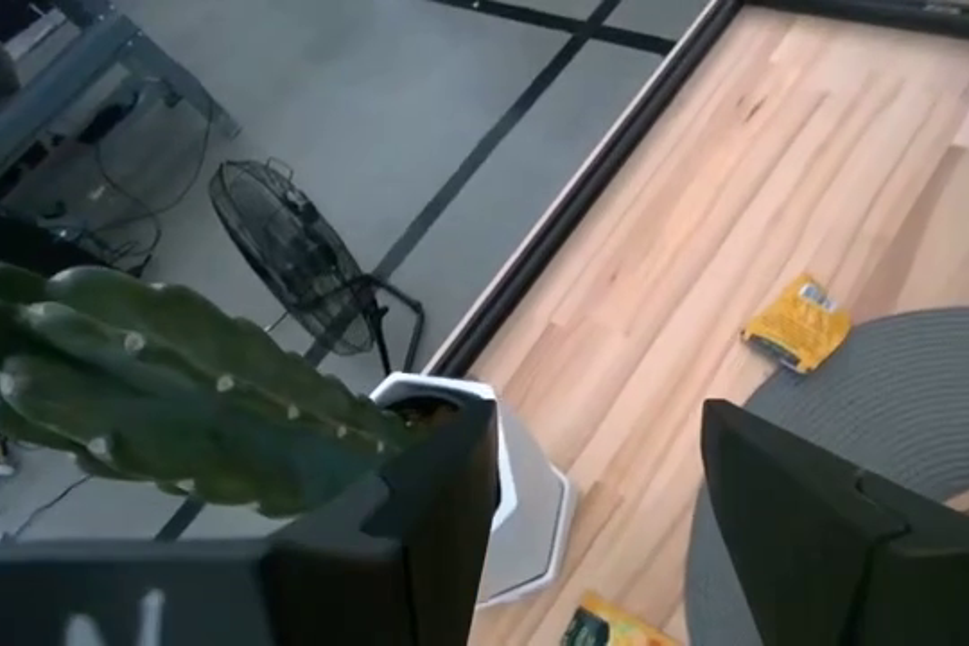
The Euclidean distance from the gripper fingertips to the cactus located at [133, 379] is 138 mm.
